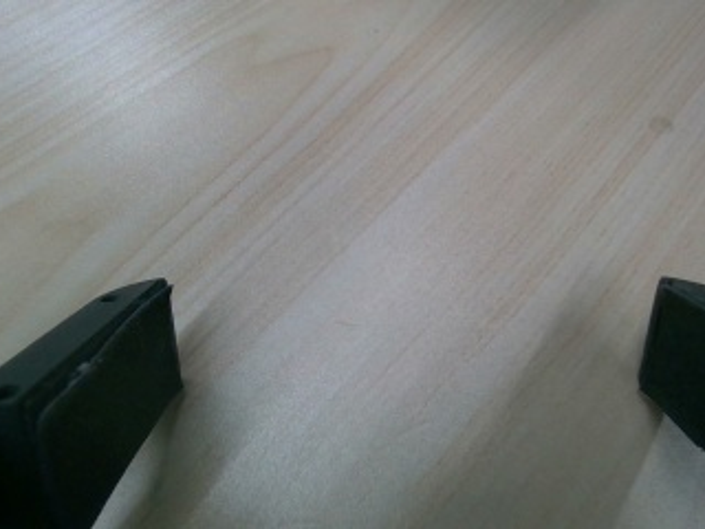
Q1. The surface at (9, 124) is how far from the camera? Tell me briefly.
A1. I'd say 5.0 inches.

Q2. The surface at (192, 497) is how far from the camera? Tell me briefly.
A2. I'd say 3.5 inches.

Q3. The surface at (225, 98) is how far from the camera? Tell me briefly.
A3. I'd say 5.1 inches.

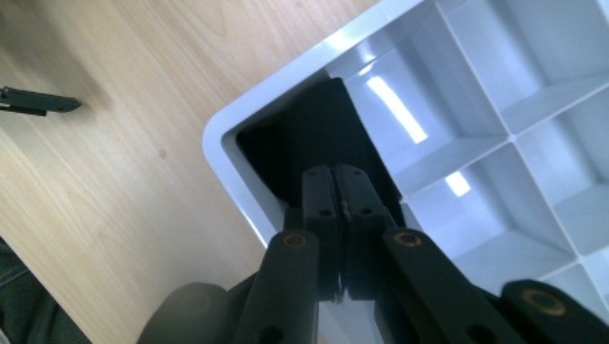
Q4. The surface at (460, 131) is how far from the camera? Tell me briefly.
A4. I'd say 7.9 inches.

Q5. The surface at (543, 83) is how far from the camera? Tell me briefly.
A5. I'd say 7.7 inches.

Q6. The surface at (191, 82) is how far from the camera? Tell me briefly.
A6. I'd say 8.4 inches.

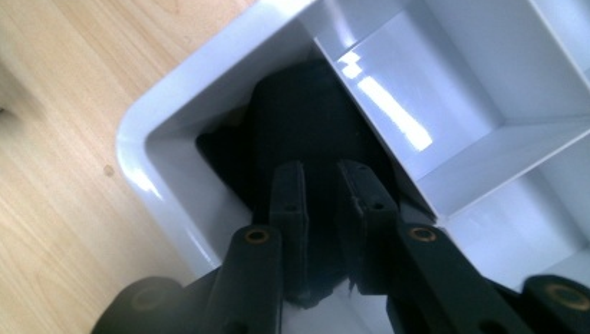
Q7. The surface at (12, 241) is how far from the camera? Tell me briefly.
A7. I'd say 7.3 inches.

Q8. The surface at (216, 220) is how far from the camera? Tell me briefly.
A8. I'd say 3.8 inches.

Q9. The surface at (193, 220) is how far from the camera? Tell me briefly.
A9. I'd say 3.4 inches.

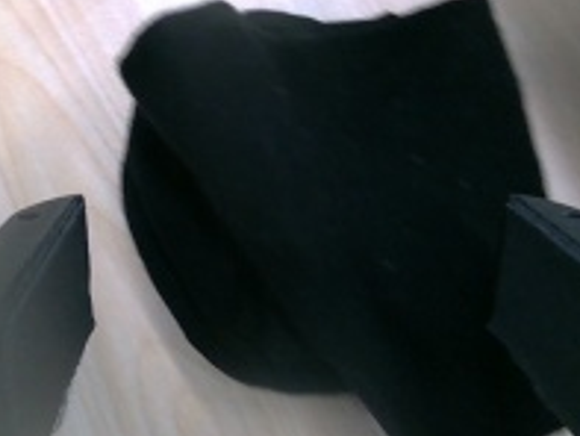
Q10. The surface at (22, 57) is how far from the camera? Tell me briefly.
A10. I'd say 6.2 inches.

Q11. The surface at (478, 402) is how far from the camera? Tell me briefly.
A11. I'd say 5.0 inches.

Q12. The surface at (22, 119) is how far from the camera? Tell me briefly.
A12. I'd say 6.1 inches.

